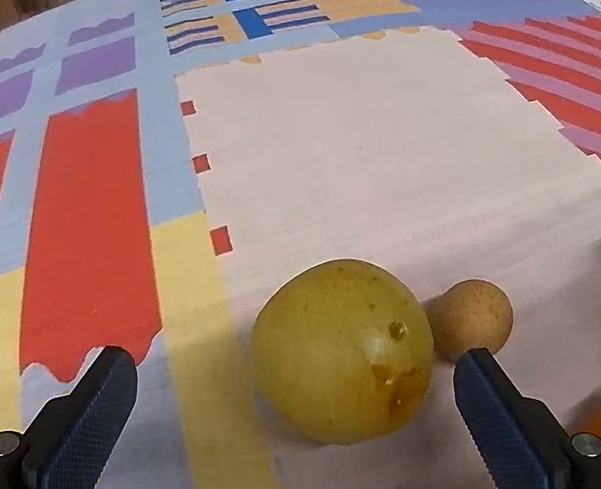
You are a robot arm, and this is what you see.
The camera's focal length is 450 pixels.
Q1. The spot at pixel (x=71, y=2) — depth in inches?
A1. 15.4 inches

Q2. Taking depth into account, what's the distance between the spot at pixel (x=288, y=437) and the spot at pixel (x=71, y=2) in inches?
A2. 18.8 inches

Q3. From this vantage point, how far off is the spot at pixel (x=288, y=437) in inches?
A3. 5.0 inches

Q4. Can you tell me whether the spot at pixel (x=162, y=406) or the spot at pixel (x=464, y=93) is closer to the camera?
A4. the spot at pixel (x=162, y=406)

